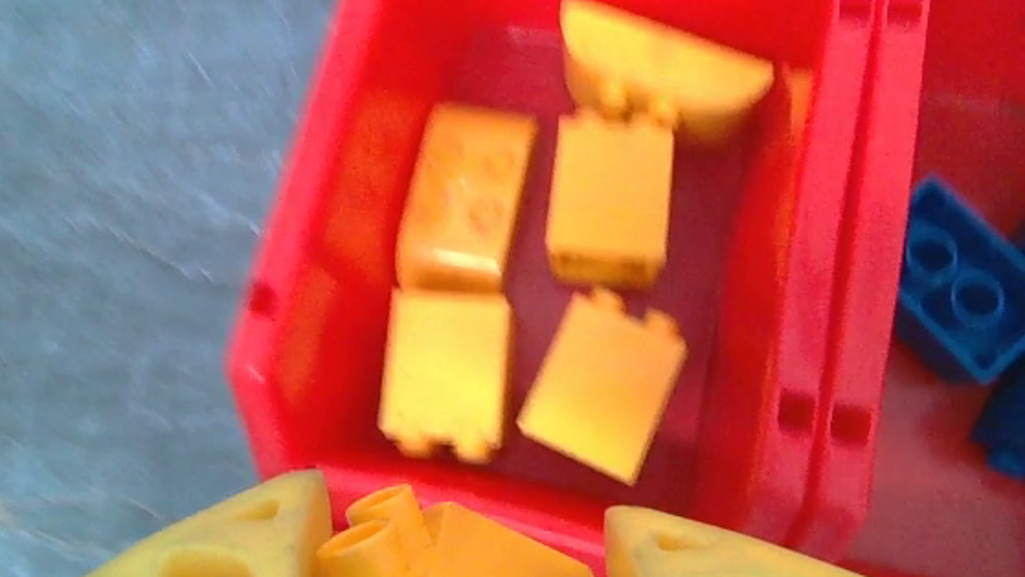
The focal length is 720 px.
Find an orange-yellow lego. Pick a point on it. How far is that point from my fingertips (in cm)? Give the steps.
Where the fingertips would meet: at (495, 531), depth: about 9.3 cm
Orange-yellow lego: at (597, 399), depth: about 18.5 cm
Ahead = object depth - fingertip depth = 18.5 - 9.3 = 9.2 cm
Right of the fingertips: about 2.7 cm
Down from the fingertips: about 0.1 cm
Straight-line distance = sqrt(ahead^2 + right^2 + down^2) = sqrt(9.2^2 + 2.7^2 + 0.1^2) = 9.6 cm
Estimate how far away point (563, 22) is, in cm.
20.9
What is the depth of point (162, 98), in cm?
26.1
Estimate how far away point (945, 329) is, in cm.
19.3
